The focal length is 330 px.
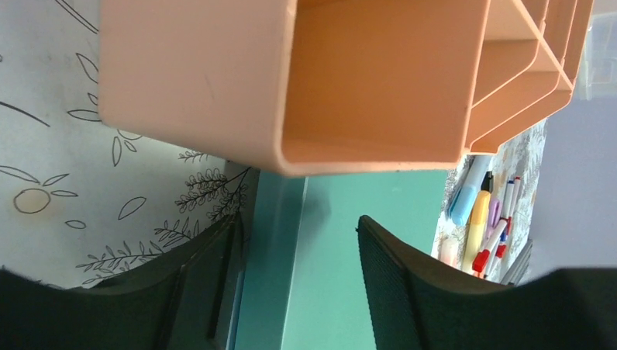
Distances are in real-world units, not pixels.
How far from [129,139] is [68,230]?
36mm

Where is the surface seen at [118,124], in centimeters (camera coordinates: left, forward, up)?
(5.7, 9.9, 1.5)

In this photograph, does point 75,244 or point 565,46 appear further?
point 565,46

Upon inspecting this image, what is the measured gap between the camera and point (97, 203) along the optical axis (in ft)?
0.369

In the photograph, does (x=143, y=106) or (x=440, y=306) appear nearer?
(x=440, y=306)

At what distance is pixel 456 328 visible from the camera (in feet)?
0.181

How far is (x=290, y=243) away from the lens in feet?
0.485

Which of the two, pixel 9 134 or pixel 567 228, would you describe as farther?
pixel 567 228

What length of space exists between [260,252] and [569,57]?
298mm

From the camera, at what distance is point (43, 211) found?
10.2 cm

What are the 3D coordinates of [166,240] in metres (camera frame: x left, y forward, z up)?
(0.058, 0.134, -0.027)

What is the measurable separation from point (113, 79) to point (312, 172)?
0.076m

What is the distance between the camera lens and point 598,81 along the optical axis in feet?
1.606

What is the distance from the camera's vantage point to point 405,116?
0.121 m

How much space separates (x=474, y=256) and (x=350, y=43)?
39.5cm

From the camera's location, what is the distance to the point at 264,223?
15.0 cm

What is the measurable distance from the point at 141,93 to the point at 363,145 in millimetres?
77

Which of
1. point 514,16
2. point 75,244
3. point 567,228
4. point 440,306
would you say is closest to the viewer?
point 440,306

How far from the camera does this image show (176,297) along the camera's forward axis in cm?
7.1

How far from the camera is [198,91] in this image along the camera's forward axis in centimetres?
6.5

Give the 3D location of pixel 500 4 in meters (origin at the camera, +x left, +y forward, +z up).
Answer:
(-0.071, 0.123, 0.063)

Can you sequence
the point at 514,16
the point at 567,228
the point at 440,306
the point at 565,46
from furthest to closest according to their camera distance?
the point at 567,228
the point at 565,46
the point at 514,16
the point at 440,306
